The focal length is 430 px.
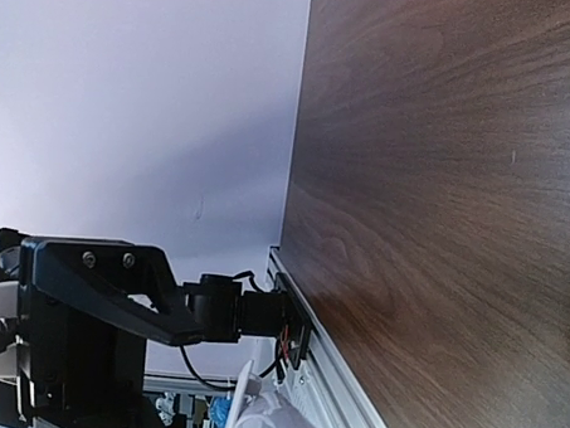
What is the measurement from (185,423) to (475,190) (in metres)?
1.39

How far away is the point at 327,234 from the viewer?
471 millimetres

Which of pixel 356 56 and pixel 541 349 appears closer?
pixel 541 349

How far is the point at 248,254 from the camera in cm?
76.4

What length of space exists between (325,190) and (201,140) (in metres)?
0.30

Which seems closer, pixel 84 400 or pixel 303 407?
pixel 84 400

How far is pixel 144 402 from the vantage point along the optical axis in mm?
201

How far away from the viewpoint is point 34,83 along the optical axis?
649 mm

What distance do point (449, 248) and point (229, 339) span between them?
36.9 centimetres

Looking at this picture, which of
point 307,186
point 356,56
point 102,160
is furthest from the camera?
point 102,160

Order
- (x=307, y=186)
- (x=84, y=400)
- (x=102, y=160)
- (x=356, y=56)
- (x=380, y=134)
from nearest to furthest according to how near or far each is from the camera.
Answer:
(x=84, y=400)
(x=380, y=134)
(x=356, y=56)
(x=307, y=186)
(x=102, y=160)

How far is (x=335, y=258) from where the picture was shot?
438 mm

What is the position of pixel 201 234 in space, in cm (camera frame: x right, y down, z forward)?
(-14.7, 3.6, 74.5)

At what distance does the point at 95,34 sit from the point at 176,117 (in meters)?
0.22

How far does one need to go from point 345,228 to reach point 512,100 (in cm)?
24.4

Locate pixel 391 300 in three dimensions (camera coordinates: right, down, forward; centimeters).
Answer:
(7.9, 6.2, 30.2)

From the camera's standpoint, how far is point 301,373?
1.587 ft

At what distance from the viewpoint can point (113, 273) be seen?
18.7 centimetres

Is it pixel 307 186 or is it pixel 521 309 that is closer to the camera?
pixel 521 309

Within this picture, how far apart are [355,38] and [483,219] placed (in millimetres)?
299

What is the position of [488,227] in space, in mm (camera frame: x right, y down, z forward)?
(106, 6, 205)

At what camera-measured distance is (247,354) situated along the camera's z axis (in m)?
0.79

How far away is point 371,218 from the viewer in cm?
35.9
